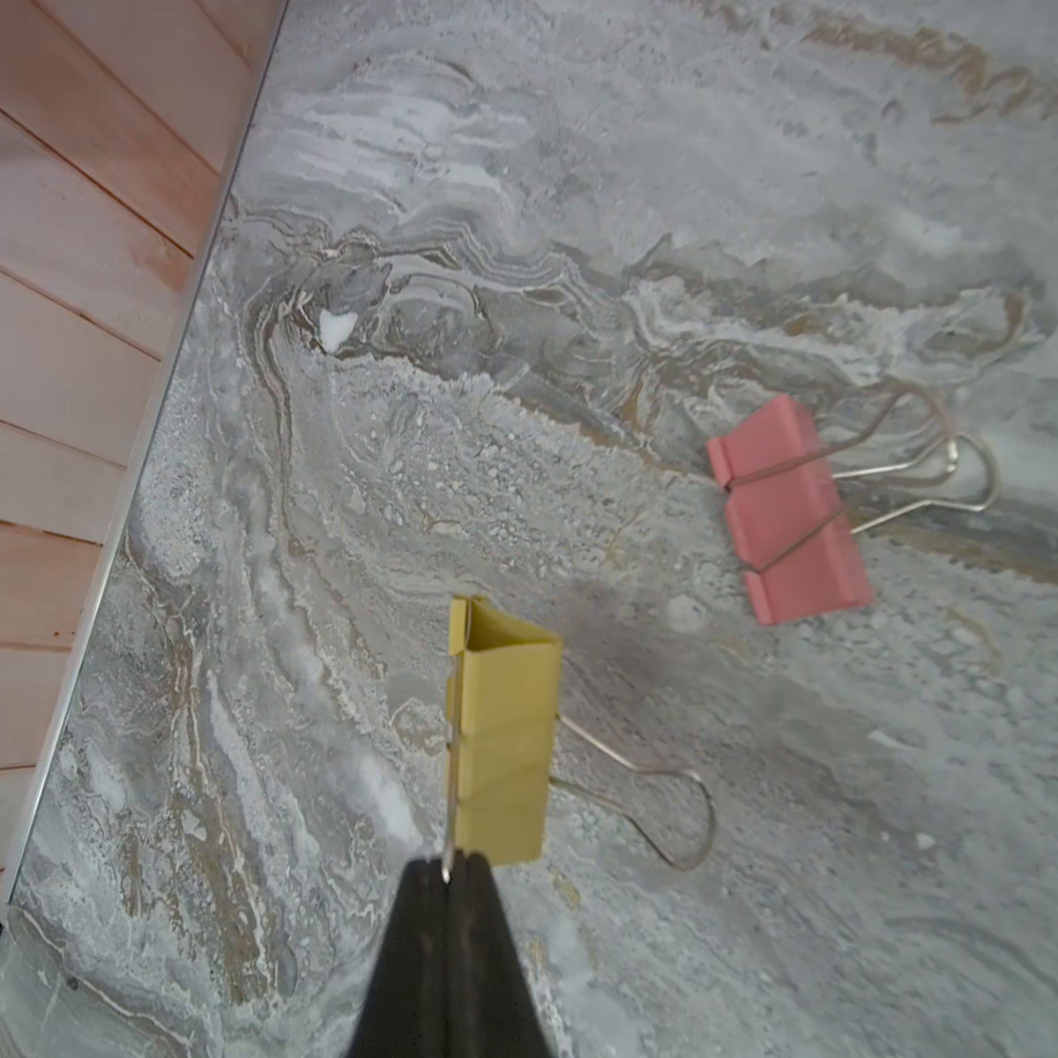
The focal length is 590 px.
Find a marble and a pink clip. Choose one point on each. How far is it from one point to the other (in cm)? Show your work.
Marble: pixel (575, 226), depth ≈ 20.7 cm
Pink clip: pixel (804, 570), depth ≈ 14.5 cm
Offset in the image plane ≈ 11.8 cm
Depth offset = 20.7 - 14.5 = 6.2 cm
Straight-line distance = √(offset in the image plane² + depth offset²) = √(11.8² + 6.2²) = 13.3 cm
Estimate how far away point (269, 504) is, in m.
0.252
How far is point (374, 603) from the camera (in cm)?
21.9
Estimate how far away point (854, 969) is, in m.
0.138
